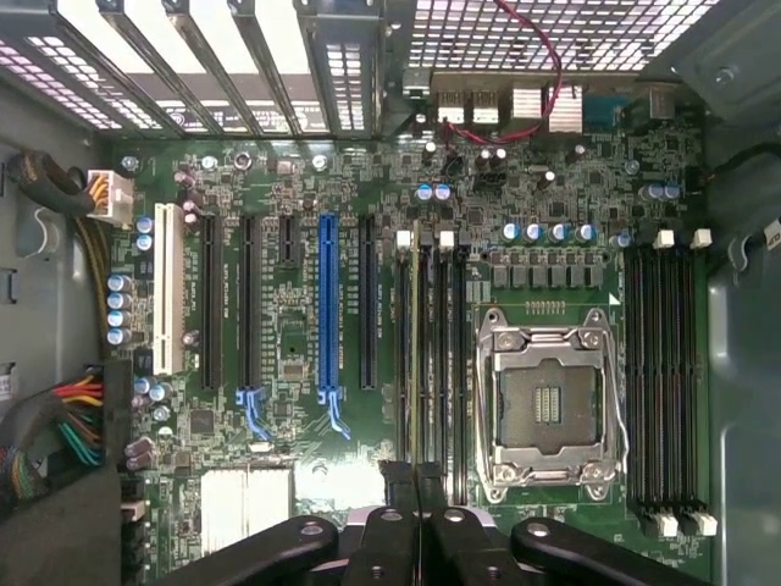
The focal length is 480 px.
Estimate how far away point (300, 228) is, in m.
0.26
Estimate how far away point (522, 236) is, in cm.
26.2
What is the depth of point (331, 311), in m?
0.25
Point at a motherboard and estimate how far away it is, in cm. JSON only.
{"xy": [339, 308], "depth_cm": 25.8}
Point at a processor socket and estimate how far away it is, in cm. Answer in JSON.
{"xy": [549, 426], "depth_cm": 25.8}
